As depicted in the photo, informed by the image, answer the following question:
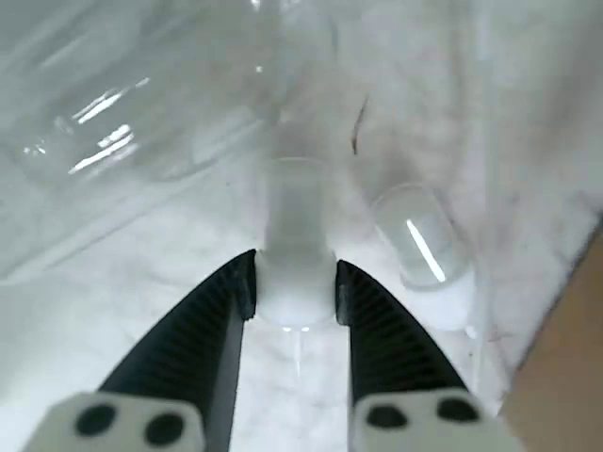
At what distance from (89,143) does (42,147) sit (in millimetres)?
14

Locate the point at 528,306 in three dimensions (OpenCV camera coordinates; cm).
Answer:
(8.0, 2.9, 15.6)

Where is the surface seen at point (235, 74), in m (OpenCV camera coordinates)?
(-0.020, -0.042, 0.118)

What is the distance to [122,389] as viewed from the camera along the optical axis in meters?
0.083

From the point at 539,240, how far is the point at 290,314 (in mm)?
87

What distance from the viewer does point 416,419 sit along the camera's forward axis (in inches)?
2.94

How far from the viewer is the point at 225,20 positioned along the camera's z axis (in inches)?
4.38

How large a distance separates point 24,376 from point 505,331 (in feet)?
0.614

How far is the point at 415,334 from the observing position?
0.101 metres

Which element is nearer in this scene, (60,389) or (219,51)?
(219,51)

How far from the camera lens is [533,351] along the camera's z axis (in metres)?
0.165

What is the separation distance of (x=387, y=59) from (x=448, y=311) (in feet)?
0.279

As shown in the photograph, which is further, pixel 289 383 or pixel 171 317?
pixel 289 383

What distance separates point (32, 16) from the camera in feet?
0.365

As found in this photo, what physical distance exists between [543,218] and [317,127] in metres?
0.080

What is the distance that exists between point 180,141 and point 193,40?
28mm

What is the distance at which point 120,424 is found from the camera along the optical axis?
2.86 inches

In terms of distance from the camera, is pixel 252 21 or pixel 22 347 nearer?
pixel 252 21

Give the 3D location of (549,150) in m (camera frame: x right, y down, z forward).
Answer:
(0.072, -0.023, 0.128)

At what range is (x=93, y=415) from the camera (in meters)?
0.074

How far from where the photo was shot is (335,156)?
0.423 ft
